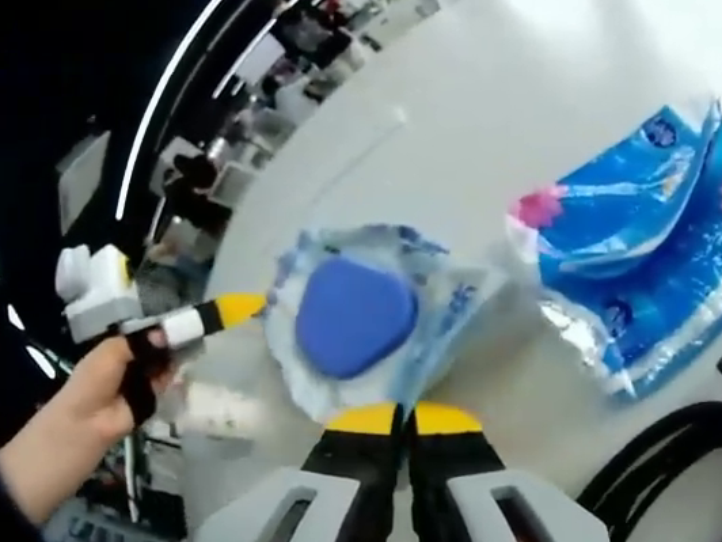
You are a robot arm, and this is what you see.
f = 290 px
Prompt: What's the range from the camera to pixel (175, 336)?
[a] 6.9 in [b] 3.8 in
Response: a

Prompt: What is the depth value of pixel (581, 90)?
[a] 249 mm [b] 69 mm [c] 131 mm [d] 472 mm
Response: c

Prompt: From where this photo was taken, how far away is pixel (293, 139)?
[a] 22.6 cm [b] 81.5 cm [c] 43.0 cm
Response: b

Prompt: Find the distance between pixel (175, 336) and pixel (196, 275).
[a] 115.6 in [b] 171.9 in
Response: b

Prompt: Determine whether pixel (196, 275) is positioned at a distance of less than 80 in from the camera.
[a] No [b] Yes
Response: a

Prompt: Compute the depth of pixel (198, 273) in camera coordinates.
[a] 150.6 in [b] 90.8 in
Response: a

